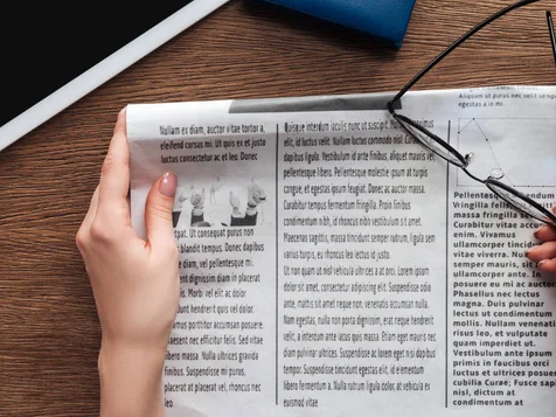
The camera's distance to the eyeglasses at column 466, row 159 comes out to 58cm.
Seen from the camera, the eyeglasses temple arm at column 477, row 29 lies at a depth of 56cm.
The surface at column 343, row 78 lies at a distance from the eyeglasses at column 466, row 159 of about 10cm.
